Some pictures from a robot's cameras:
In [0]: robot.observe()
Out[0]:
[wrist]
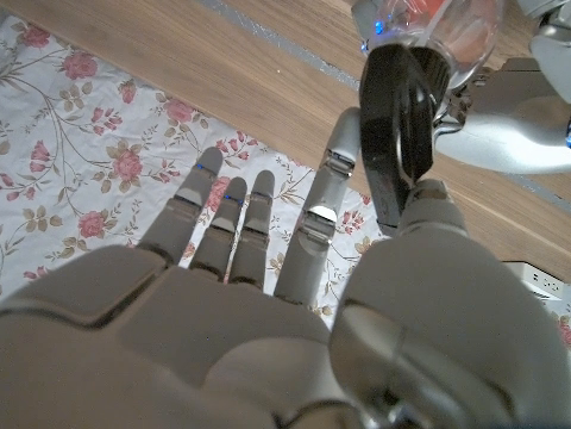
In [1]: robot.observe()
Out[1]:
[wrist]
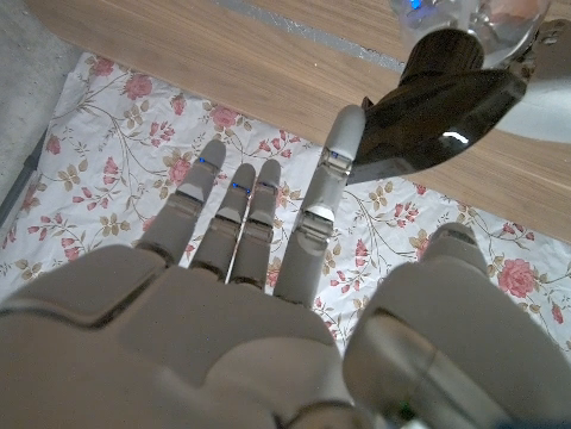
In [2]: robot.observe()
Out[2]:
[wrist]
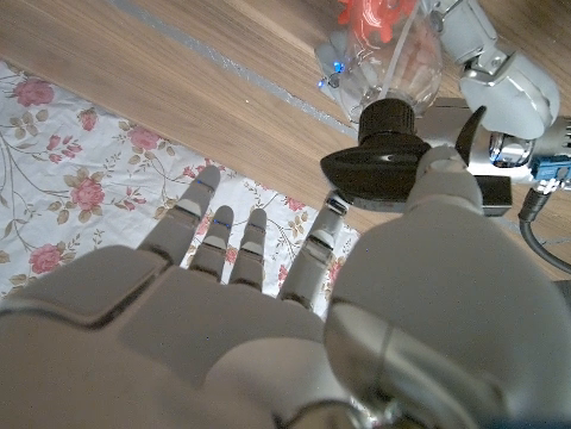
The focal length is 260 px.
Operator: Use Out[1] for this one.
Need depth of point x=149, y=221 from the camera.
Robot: Around 56.4 cm
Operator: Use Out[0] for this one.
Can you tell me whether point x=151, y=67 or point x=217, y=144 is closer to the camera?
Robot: Point x=151, y=67
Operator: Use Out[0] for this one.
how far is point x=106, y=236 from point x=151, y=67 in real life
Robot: Around 31.1 cm
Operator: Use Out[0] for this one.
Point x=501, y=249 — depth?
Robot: Around 67.2 cm
